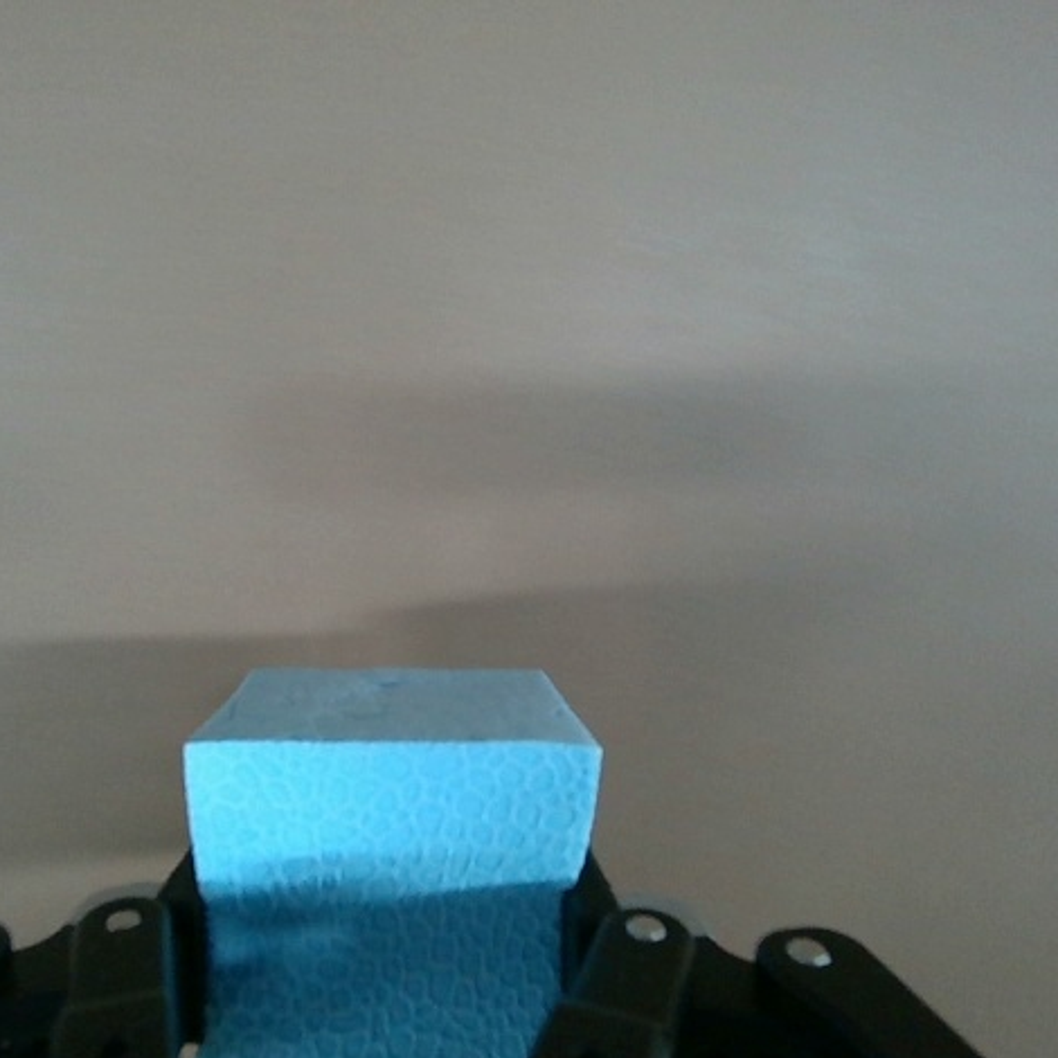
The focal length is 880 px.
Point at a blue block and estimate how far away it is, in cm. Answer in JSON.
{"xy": [392, 816], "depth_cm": 12.2}
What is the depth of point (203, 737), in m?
0.123
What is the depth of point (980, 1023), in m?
0.305
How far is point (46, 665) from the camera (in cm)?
22.2
